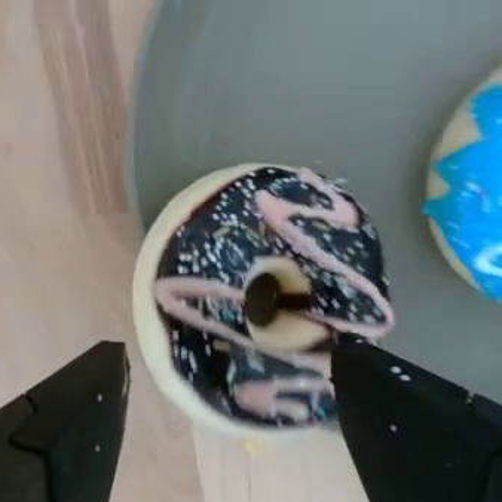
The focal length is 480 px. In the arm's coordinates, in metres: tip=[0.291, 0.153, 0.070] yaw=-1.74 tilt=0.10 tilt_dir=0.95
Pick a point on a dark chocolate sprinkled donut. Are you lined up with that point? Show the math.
Dark chocolate sprinkled donut: pixel (263, 297)
Going straight down, the gripper lands at: (229, 325)
Error right in the image ~ 0.010 m
Error up in the image ~ 0.003 m
Image right, in the arm's axes = (cos(yaw), sin(yaw)) = (cos(-1.74), sin(-1.74)) = (-0.168, -0.986)
Image up, in the arm's axes = (-sin(yaw), cos(yaw)) = (0.986, -0.168)
Move = error right * image right + error up * image up = 0.010 * (-0.168, -0.986) + 0.003 * (0.986, -0.168) = (0.001, -0.010) m
Target = tip + move = (0.291, 0.153) + (0.001, -0.010) = (0.292, 0.143) m
Length of the move = sqrt(0.001**2 + (-0.010)**2) = 0.010 m
Lined up (within 0.02 m)? 0.010 < 0.02, so yes
